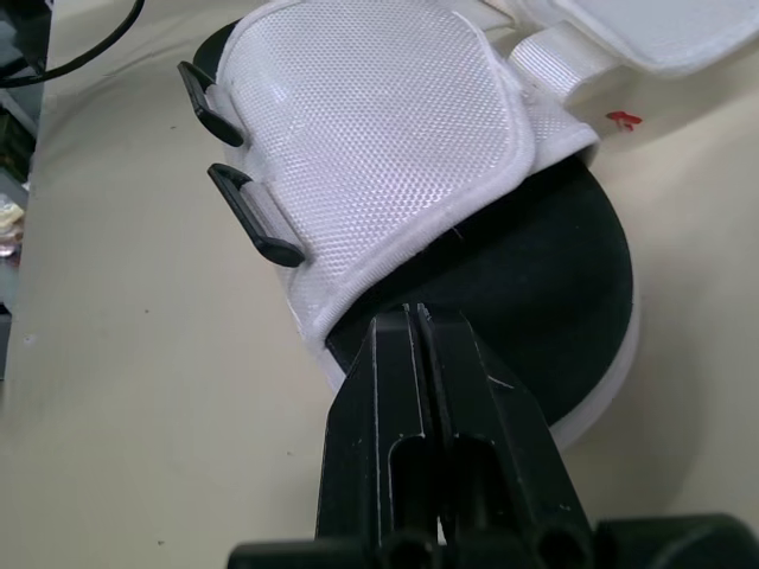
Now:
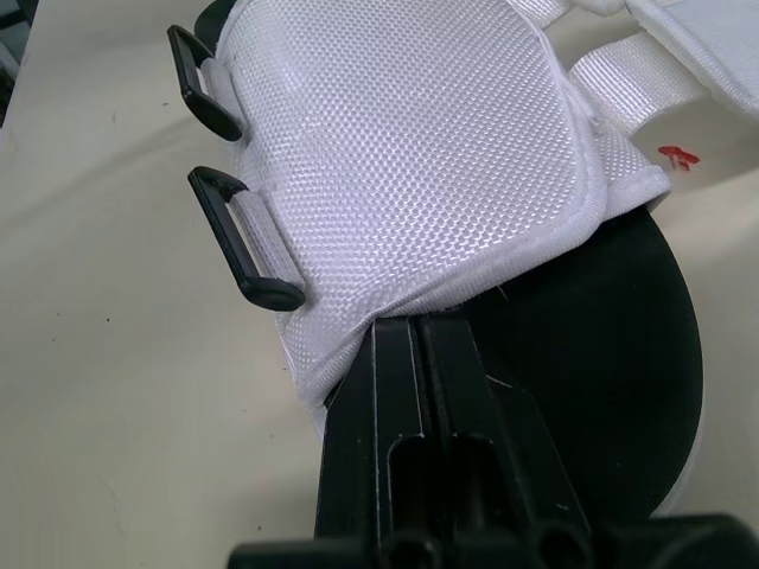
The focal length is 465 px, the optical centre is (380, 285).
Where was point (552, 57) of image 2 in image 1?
[487, 47]
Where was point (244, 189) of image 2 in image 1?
[250, 180]
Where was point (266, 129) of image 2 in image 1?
[262, 135]
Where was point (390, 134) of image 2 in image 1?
[359, 125]
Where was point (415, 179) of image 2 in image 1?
[381, 156]
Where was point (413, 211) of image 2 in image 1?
[381, 181]
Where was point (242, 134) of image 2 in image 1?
[244, 141]
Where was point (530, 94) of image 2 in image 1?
[473, 77]
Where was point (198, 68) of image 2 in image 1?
[204, 92]
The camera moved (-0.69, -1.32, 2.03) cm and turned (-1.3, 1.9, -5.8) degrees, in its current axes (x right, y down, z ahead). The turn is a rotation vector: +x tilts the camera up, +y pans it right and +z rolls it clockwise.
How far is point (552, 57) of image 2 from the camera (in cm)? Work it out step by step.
Match in image 1: (487, 47)
Lens distortion: small
With the camera's turn undone = (487, 47) rotated by (1.3, -1.9, 5.8) degrees = (496, 47)
Disparity in x = 496 − 552 = -56 px
Pixels from centre = 496 − 380 = 116 px
Depth = (focal length × move right − pixels from centre × move ahead) / disparity = (465 × (-0.69) − 116 × 2.03) / (-56) = (-320.85 − 235.48) / (-56) = -556.33 / (-56) = 9.9 cm
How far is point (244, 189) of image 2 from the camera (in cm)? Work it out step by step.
Match in image 1: (250, 180)
Lens distortion: small
With the camera's turn undone = (250, 180) rotated by (1.3, -1.9, 5.8) degrees = (244, 154)
Disparity in y = 154 − 189 = -35 px
Pixels from centre = 154 − 285 = -131 px
Depth = (focal length × move down − pixels from centre × move ahead) / disparity = (465 × (-1.32) − (-131) × 2.03) / (-35) = (-613.8 − (-265.93)) / (-35) = -347.87 / (-35) = 9.9 cm
